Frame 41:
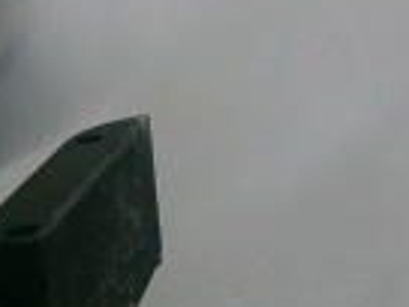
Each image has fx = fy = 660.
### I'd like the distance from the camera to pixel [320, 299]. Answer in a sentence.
The camera is separated from pixel [320, 299] by 0.183 m.

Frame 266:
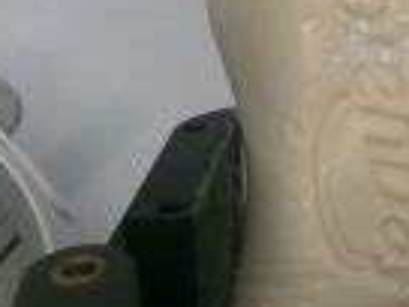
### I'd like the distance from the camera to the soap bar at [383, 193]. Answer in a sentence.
The range from the camera to the soap bar at [383, 193] is 0.087 m.

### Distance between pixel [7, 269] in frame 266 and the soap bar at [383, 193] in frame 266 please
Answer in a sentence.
The 3D distance between pixel [7, 269] in frame 266 and the soap bar at [383, 193] in frame 266 comes to 0.136 m.

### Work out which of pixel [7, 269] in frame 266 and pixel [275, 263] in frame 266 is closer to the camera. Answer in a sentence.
Comparing pixel [7, 269] in frame 266 and pixel [275, 263] in frame 266, the smaller distance from the camera belongs to pixel [275, 263] in frame 266.

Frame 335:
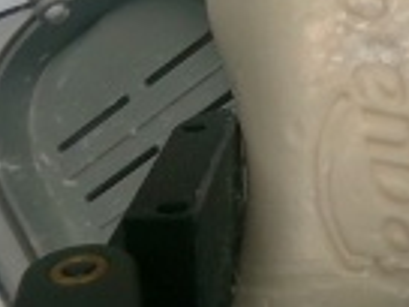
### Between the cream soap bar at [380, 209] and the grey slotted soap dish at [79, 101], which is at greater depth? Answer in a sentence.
Between the cream soap bar at [380, 209] and the grey slotted soap dish at [79, 101], the greater distance from the camera belongs to the grey slotted soap dish.

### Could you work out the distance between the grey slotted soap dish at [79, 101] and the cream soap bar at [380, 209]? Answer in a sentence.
A string stretched from the grey slotted soap dish at [79, 101] to the cream soap bar at [380, 209] would measure 0.117 m.

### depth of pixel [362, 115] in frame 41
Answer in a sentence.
The estimated depth of pixel [362, 115] in frame 41 from the camera is 0.211 m.

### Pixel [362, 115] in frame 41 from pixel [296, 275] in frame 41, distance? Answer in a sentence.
Between pixel [362, 115] in frame 41 and pixel [296, 275] in frame 41, the distance is 0.059 m.

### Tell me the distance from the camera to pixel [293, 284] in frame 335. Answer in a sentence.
Along the camera's viewing axis, pixel [293, 284] in frame 335 is 0.089 m out.

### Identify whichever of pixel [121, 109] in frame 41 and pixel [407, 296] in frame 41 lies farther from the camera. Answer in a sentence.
Depth comparison of pixel [121, 109] in frame 41 and pixel [407, 296] in frame 41: the farther is pixel [121, 109] in frame 41.

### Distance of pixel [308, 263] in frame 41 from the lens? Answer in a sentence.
The camera sees pixel [308, 263] in frame 41 at a depth of 0.188 m.

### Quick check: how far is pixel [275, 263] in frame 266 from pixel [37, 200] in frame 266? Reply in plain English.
Straight-line distance, pixel [275, 263] in frame 266 to pixel [37, 200] in frame 266: 0.107 m.

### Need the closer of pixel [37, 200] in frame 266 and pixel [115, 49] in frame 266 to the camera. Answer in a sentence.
Of pixel [37, 200] in frame 266 and pixel [115, 49] in frame 266, the shallower in depth is pixel [37, 200] in frame 266.

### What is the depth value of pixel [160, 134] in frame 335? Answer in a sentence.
Pixel [160, 134] in frame 335 appears at a camera distance of 0.177 m.

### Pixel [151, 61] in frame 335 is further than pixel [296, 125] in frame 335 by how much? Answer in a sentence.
The depth of pixel [151, 61] in frame 335 exceeds that of pixel [296, 125] in frame 335 by 0.088 m.

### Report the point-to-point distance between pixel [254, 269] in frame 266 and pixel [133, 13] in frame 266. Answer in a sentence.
Measured in 3D, the distance from pixel [254, 269] in frame 266 to pixel [133, 13] in frame 266 is 0.178 m.

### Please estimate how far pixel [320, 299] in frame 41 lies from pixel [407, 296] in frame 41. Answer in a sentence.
The direct distance between pixel [320, 299] in frame 41 and pixel [407, 296] in frame 41 works out to 0.025 m.

